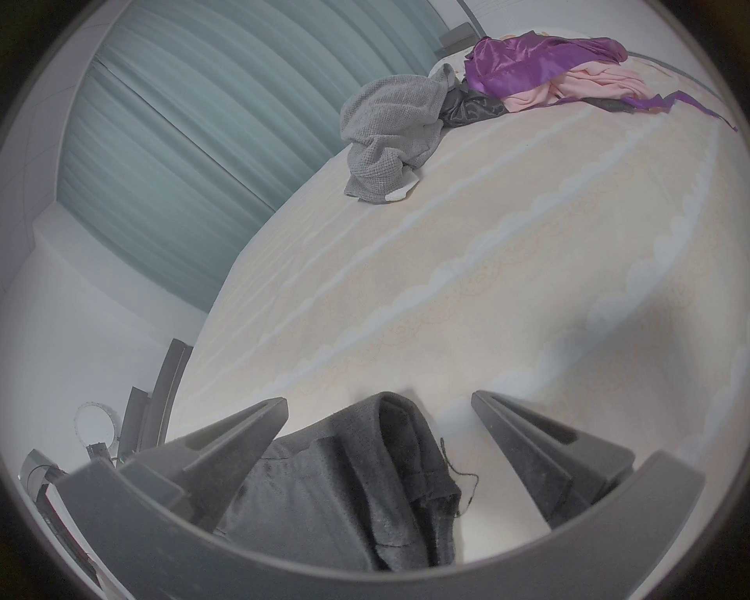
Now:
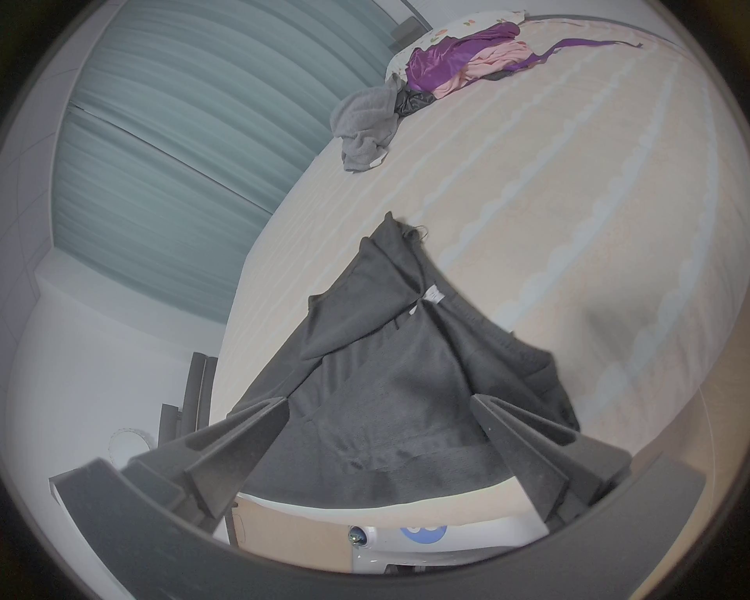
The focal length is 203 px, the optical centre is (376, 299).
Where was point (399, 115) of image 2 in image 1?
[444, 123]
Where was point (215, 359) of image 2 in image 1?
[190, 351]
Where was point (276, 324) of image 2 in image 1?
[220, 405]
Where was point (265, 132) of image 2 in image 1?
[282, 121]
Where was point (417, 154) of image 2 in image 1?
[483, 208]
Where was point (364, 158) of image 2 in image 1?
[377, 184]
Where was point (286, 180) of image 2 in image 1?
[295, 178]
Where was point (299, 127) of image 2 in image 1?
[319, 122]
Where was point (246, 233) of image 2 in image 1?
[244, 226]
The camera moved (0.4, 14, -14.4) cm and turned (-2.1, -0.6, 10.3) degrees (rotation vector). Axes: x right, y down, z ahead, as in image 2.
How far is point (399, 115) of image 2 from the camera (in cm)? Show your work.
In image 1: (444, 123)
Lens distortion: too large to triangulate
Depth by eye ≈ 38.4 cm
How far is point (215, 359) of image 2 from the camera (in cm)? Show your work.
In image 1: (190, 351)
Lens distortion: too large to triangulate
Depth by eye ≈ 178.2 cm
